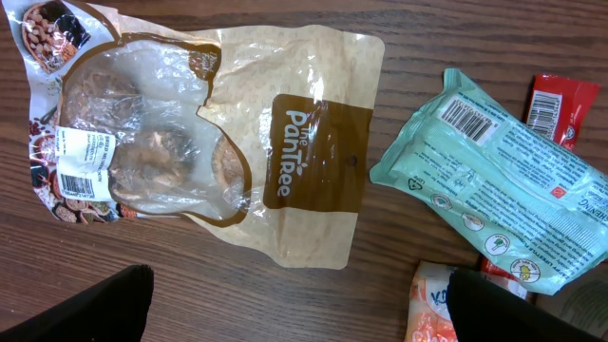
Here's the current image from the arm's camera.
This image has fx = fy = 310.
The teal packet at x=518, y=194 sits on which side of the fingers, left or right?
right
What left-right shift would put the TCP in line with the red wrapper at x=564, y=95? Answer in mm.
right 153 mm
In the gripper frame, how far must I translate up or down so I'm aligned with the red wrapper at x=564, y=95? Answer in mm.
up 37 mm
How much more forward travel do the fingers need to be level with the teal packet? Answer in mm.
74 mm
